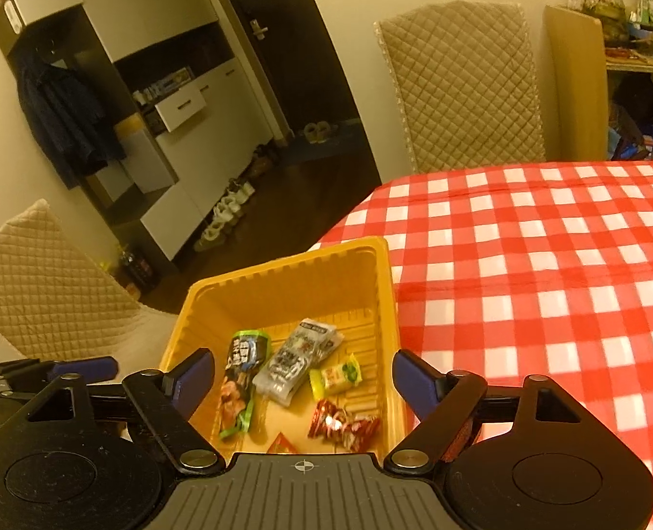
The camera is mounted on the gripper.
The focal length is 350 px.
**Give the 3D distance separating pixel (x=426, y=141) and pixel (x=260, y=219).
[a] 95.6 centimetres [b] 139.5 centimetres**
b

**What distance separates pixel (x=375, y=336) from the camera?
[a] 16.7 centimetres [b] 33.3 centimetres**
b

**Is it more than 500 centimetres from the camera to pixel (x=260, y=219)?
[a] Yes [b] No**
b

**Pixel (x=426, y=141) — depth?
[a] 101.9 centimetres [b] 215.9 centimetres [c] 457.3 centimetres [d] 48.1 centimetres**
a

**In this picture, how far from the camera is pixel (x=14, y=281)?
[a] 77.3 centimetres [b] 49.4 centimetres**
a

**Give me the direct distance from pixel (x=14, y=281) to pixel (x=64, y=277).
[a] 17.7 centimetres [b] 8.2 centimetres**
a

